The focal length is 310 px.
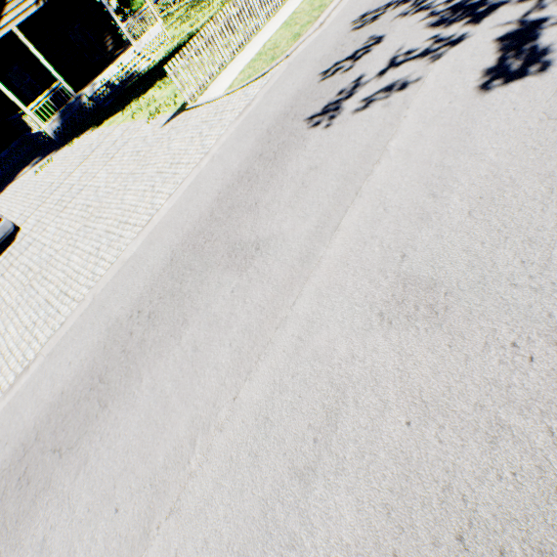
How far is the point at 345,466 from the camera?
277 cm

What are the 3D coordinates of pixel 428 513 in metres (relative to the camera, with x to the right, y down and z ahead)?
(1.15, 1.80, 2.36)

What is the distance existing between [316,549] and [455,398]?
68.0 inches

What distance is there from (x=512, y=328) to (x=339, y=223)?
8.01ft

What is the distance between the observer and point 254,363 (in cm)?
381

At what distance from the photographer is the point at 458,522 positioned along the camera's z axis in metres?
2.27

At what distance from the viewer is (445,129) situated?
15.4 feet

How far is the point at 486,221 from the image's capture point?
11.7 ft

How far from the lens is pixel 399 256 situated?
3.79 meters

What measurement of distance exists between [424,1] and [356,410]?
9158 mm

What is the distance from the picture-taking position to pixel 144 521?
325cm

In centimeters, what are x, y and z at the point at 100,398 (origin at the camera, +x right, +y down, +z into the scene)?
(-270, 182, 462)

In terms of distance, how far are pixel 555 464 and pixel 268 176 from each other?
18.1 feet

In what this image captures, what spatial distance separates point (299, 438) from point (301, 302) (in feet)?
5.26

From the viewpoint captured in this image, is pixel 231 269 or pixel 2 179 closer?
pixel 231 269

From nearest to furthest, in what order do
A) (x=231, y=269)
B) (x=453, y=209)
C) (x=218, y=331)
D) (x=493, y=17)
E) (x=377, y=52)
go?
(x=453, y=209)
(x=218, y=331)
(x=231, y=269)
(x=493, y=17)
(x=377, y=52)

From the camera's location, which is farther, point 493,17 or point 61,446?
point 493,17

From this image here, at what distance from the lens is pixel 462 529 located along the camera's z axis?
2.24m

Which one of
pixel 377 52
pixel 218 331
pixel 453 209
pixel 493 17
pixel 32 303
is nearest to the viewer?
pixel 453 209

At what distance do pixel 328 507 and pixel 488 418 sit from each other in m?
1.52

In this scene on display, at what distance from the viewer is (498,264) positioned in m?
3.23

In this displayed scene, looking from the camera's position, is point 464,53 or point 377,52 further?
point 377,52

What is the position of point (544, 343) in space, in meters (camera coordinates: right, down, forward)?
(2.26, 0.56, 2.68)
